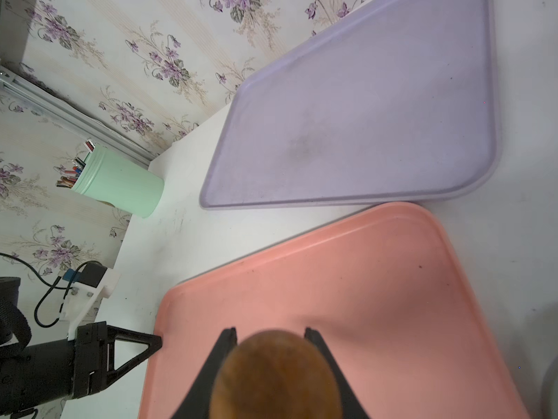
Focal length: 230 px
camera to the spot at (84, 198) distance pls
24 inches.
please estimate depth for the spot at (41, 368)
9 inches.
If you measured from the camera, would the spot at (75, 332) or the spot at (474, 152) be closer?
The spot at (474, 152).
